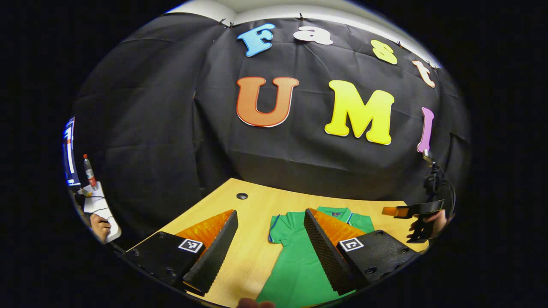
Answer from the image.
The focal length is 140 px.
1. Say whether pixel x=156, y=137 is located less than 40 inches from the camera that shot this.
Yes.
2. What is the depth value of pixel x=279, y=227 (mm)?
Around 395 millimetres.
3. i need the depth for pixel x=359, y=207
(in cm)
Roughly 50.7 centimetres.
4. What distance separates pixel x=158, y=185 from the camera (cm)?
Approximately 50.0 centimetres.
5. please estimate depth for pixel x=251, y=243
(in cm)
Maybe 31.6 centimetres.
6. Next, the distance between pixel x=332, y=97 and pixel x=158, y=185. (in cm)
About 96.9 centimetres apart.
